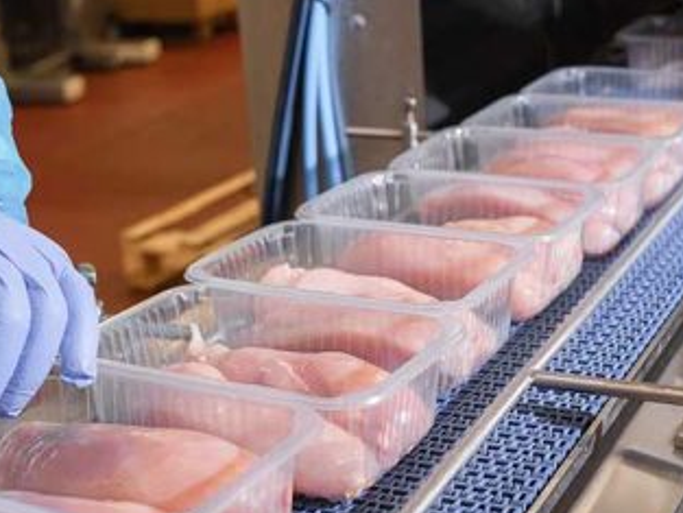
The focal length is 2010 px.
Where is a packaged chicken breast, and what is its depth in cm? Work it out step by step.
Location: (302, 370)
Endpoints: (105, 321), (433, 409)
Apparent size = √((433 − 105)² + (409 − 321)²) = 340 px
True size ≈ 18.3 cm
Depth = focal length × true size ÷ apparent size = 2010 × 18.3 ÷ 340 = 108.2 cm
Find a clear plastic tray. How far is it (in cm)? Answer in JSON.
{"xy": [140, 402], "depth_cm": 104.5}
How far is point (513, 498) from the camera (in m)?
1.026
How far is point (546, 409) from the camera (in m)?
1.117
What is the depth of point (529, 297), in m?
1.210
